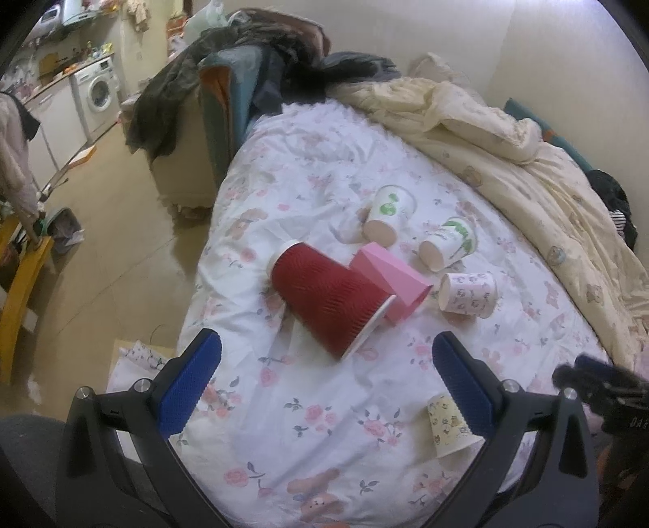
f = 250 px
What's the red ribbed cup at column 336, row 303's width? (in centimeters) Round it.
Around 7 centimeters.

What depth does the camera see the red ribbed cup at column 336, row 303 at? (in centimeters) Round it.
Around 23 centimeters.

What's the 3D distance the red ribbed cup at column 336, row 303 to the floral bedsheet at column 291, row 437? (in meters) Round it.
Around 0.14 meters.

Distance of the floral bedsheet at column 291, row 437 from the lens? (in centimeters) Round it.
Around 19 centimeters.

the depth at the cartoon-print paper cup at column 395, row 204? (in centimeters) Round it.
Around 36 centimeters.

